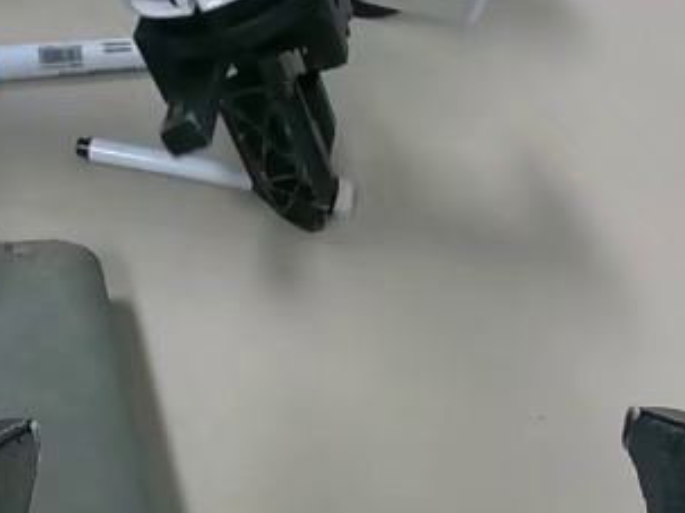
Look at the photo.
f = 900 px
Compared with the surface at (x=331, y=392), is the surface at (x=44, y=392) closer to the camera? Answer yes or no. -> Yes
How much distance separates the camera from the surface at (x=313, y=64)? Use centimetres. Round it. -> 31
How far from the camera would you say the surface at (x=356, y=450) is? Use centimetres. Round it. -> 28
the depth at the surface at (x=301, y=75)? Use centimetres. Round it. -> 32
